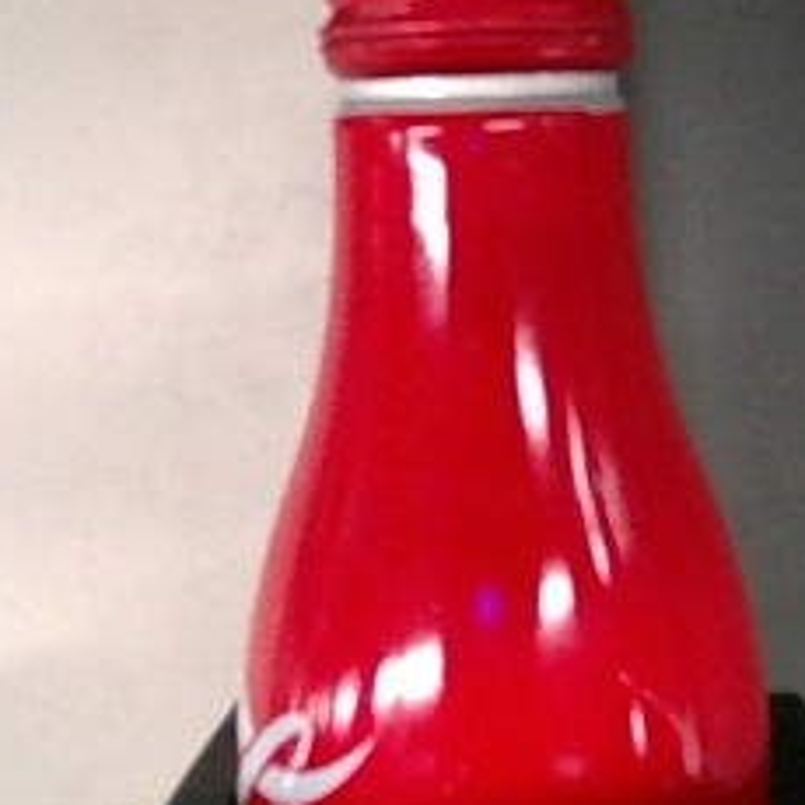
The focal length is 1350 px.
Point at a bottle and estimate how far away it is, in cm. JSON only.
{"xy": [509, 694], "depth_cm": 11.0}
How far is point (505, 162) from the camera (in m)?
0.116
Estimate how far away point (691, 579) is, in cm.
12.0
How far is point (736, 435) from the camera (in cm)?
22.9
